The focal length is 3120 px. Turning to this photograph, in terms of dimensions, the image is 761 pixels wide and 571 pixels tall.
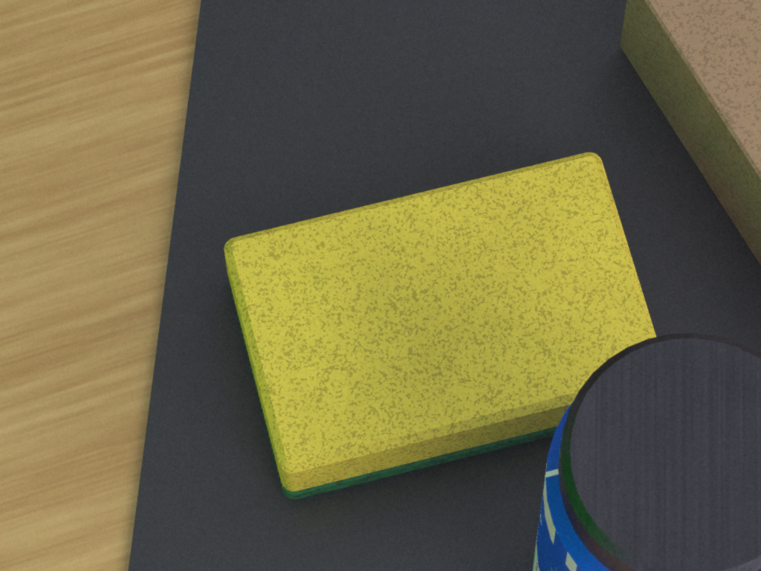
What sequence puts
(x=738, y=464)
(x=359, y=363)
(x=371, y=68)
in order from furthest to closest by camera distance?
(x=371, y=68)
(x=359, y=363)
(x=738, y=464)

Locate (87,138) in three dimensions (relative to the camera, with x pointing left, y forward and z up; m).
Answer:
(0.079, 0.840, 0.039)

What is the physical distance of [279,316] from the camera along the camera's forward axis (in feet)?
2.596

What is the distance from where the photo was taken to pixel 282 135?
83.7 centimetres

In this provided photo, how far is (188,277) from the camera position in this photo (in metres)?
0.822

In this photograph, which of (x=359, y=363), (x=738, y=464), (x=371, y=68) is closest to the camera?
(x=738, y=464)

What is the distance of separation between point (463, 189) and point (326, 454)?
79 millimetres

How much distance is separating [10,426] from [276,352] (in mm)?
76

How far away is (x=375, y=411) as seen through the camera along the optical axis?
78.2cm

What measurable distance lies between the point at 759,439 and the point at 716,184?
0.526 ft

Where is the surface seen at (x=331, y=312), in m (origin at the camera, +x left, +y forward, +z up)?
(0.012, 0.792, -0.007)

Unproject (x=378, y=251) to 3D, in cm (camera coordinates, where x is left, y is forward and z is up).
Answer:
(0.0, 79.8, 0.9)

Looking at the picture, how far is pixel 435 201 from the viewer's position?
80.2 centimetres

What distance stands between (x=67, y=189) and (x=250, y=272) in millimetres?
67

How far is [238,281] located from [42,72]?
94 mm

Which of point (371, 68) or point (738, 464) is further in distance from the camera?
point (371, 68)

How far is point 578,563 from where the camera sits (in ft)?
2.250

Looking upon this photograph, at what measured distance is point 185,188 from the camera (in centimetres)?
83.2

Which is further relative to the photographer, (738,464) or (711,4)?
(711,4)

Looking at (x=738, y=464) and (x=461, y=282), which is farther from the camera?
(x=461, y=282)

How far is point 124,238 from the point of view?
32.64 inches

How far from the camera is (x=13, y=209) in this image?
2.730 feet

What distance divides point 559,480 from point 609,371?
0.026m
